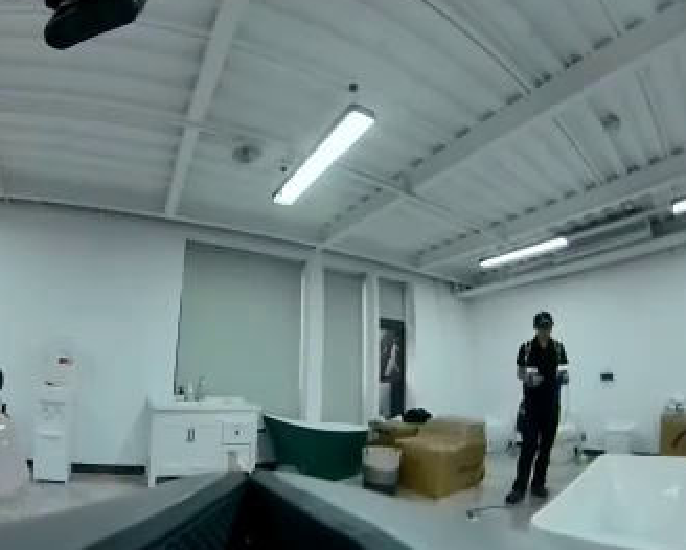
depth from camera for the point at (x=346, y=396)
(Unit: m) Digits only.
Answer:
3.85
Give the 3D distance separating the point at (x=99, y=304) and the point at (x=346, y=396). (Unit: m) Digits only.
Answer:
3.05
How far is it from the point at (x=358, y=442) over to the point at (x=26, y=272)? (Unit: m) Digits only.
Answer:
3.68
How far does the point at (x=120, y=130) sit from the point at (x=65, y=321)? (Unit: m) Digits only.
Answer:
1.80
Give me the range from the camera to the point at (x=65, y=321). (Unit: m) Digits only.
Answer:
2.14
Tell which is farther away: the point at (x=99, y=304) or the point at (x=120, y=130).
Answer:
point at (x=99, y=304)
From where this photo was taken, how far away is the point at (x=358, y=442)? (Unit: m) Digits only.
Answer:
2.90
